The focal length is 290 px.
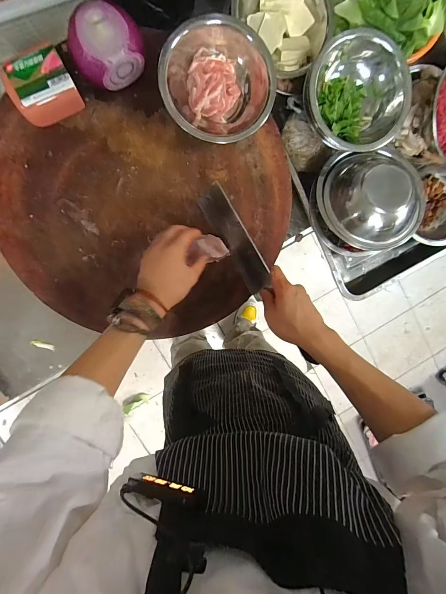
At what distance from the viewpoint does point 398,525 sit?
26.2 cm

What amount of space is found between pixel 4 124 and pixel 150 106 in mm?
222

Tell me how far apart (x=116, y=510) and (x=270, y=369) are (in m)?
0.39

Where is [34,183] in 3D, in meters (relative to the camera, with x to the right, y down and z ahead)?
(-0.298, -0.180, 0.465)

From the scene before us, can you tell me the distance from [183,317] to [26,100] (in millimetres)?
386

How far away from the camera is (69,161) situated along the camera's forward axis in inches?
18.40

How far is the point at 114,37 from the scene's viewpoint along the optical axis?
39.5cm

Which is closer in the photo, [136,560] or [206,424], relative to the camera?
[136,560]

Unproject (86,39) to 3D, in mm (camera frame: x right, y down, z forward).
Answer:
(-179, -340, 386)

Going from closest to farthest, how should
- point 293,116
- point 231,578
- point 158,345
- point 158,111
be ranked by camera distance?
point 231,578, point 158,111, point 293,116, point 158,345

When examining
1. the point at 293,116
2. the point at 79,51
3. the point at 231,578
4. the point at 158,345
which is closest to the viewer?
the point at 231,578

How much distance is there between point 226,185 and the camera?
50.2 centimetres

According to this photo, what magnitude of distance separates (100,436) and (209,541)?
158 mm

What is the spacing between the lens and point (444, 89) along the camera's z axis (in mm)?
493

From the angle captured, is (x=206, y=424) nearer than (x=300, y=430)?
No

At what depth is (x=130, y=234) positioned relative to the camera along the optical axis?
0.49 m

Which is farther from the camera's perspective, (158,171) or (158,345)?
(158,345)

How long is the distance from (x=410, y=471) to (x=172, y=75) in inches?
24.52

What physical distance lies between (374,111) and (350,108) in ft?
0.15

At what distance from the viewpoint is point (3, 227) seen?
465 mm

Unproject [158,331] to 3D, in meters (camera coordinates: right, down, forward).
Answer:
(-0.113, 0.061, 0.514)

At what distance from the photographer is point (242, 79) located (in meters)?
0.45

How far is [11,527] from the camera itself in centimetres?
23.6
